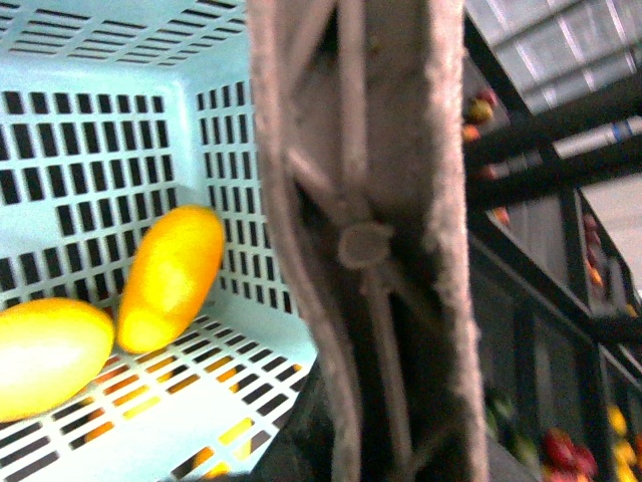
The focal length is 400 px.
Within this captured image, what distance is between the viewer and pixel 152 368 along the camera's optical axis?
0.272 m

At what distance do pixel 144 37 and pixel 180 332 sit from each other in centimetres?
19.4

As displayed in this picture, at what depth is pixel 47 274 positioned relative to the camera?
0.266 metres

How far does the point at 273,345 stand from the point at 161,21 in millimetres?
226

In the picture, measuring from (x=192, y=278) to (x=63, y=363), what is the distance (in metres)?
0.091

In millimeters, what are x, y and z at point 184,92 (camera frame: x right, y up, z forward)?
(-106, 119, 308)

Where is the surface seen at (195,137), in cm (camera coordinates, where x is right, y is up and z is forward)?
(-9.9, 8.6, 31.4)

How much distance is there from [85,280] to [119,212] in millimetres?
55

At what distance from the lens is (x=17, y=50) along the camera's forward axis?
0.223 metres

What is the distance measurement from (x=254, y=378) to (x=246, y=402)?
0.071ft

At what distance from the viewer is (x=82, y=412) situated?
238 mm

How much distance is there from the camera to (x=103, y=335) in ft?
0.803

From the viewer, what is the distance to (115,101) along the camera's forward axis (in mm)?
291

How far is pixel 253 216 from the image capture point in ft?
0.977

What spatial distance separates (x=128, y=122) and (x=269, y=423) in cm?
23.7

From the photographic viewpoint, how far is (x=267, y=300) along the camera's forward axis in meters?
0.312

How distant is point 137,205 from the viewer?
12.37 inches

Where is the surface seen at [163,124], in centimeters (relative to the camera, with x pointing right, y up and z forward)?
(-12.3, 9.5, 31.1)
